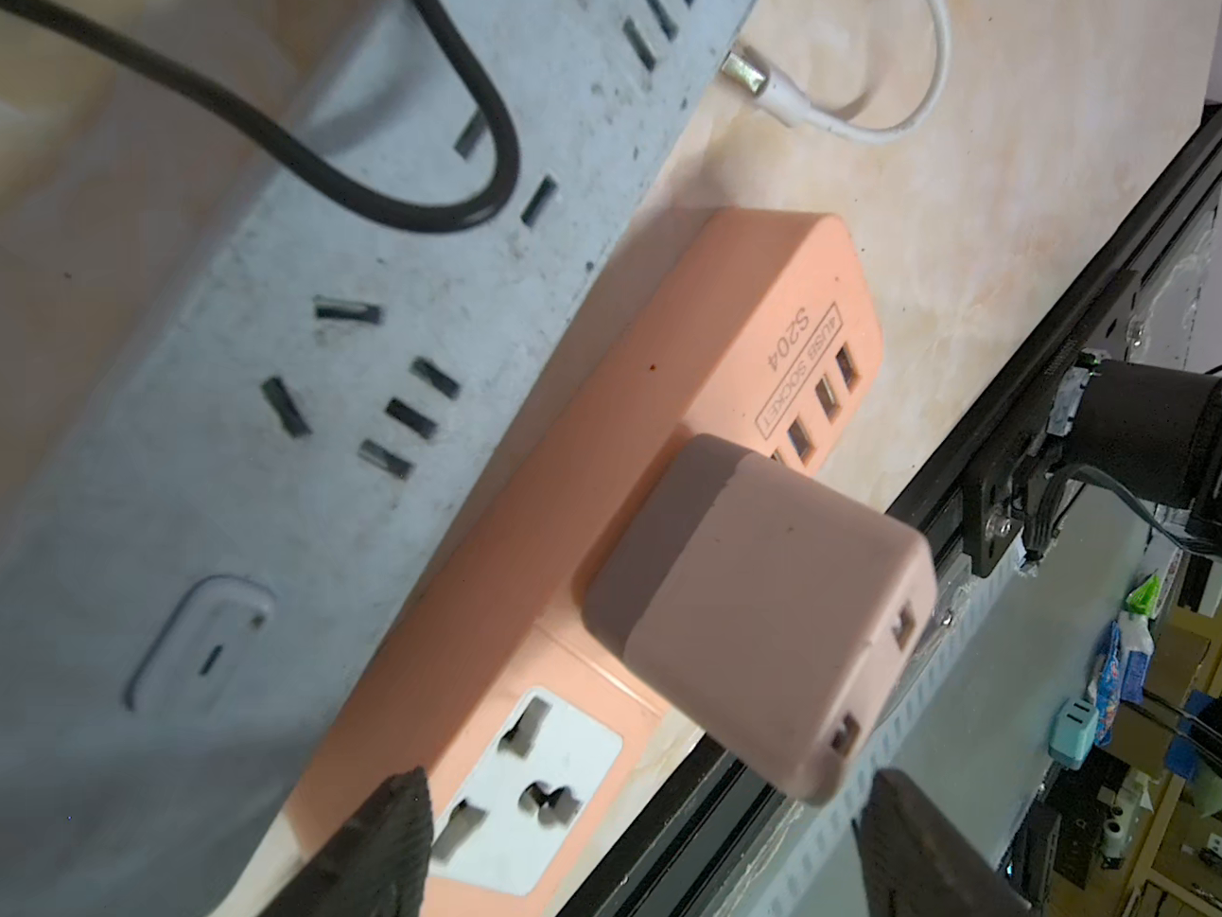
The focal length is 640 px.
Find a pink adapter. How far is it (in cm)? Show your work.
Location: (765, 616)
Opposite edges: (694, 720), (823, 484)
Apparent size = √((823 − 694)² + (720 − 484)²) = 269 px
Real size ≈ 4.0 cm
Depth = focal length × real size / apparent size = 640 × 4.0 / 269 = 9.5 cm
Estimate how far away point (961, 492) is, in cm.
30.2
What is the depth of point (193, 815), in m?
0.084
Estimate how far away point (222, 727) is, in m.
0.083
